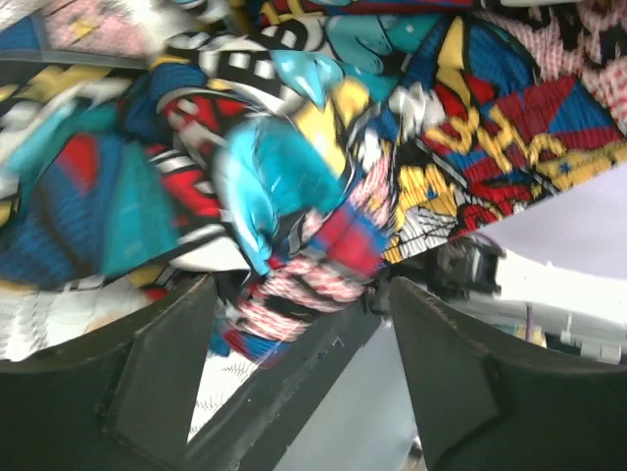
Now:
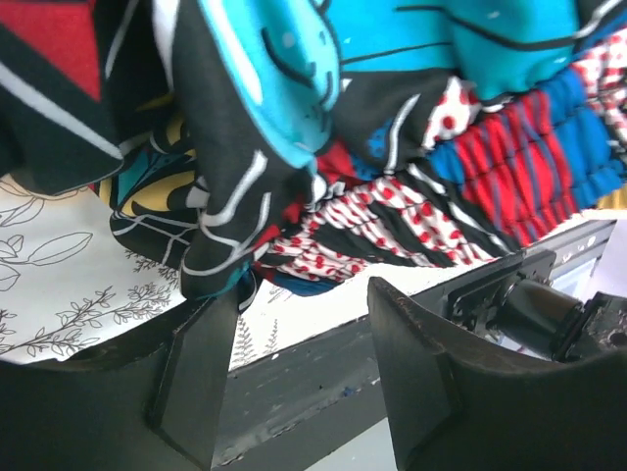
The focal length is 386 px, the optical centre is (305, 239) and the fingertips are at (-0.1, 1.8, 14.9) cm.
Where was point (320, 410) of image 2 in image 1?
[309, 372]
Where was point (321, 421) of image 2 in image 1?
[312, 379]
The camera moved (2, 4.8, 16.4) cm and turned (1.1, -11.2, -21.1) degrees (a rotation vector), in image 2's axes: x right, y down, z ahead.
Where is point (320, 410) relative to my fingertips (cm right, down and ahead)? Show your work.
In image 1: (309, 372)
Lens distortion: small, but the point shifts too little to triangulate reliably
Depth ≈ 26.6 cm
Right of the camera = (x − centre x) × depth ÷ focal length = (320 − 305) × 26.6 ÷ 386 = 1.0 cm
Down from the camera = (y − centre y) × depth ÷ focal length = (410 − 239) × 26.6 ÷ 386 = 11.8 cm
Offset = (right, down, depth) − fingertips = (1.0, 11.8, 26.6) − (-0.1, 1.8, 14.9) = (1.1, 10.0, 11.7) cm
Between the fingers? no
